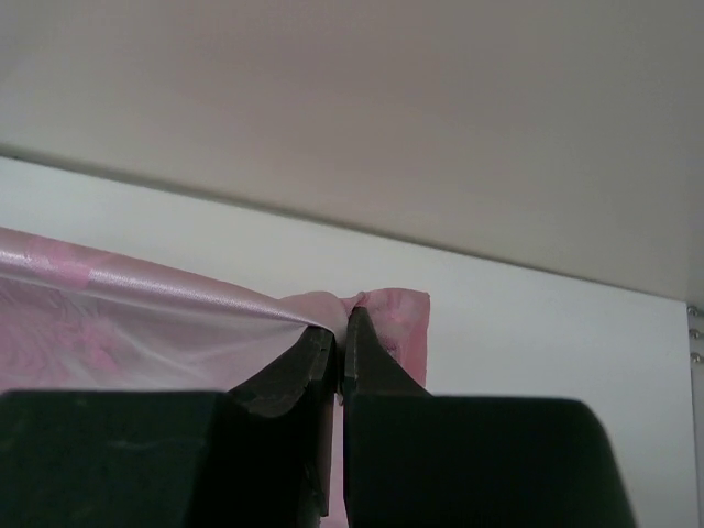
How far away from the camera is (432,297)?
520 mm

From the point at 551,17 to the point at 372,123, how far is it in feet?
0.542

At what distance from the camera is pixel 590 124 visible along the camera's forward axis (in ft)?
1.024

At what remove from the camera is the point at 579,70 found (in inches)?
10.89

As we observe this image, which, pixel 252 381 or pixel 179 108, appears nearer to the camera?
pixel 252 381

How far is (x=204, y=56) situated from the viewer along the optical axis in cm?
36.1

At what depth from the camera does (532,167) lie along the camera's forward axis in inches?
14.63

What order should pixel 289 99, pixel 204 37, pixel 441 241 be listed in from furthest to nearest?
pixel 441 241, pixel 289 99, pixel 204 37

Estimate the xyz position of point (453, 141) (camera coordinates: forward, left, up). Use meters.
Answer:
(0.370, -0.079, 0.103)

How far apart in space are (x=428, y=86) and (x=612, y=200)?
198 millimetres

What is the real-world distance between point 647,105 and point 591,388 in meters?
0.308

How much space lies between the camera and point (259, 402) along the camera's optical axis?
0.071 meters

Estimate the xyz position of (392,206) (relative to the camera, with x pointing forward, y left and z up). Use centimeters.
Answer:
(49.7, -3.5, 6.3)

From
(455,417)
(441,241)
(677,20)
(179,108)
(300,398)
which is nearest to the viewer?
(455,417)

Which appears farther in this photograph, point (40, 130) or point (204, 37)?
point (40, 130)

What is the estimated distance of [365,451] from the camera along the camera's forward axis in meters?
0.031

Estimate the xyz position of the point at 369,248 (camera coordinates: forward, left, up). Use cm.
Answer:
(55.7, -0.9, 1.6)

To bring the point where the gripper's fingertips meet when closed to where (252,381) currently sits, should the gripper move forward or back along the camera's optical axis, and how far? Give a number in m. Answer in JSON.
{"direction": "back", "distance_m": 0.065}

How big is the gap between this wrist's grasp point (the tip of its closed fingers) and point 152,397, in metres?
0.116

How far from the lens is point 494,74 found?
11.70 inches

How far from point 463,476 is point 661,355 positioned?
22.06 inches

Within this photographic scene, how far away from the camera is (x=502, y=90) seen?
307mm

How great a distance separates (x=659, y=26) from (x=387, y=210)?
311 mm

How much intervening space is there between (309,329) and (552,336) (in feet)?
1.461

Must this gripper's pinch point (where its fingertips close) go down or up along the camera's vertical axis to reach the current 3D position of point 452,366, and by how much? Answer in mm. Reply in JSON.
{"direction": "down", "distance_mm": 99}

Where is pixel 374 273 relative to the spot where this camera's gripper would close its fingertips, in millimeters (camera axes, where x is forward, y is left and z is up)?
(391, -22, 3)

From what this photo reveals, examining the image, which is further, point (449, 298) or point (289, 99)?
point (449, 298)
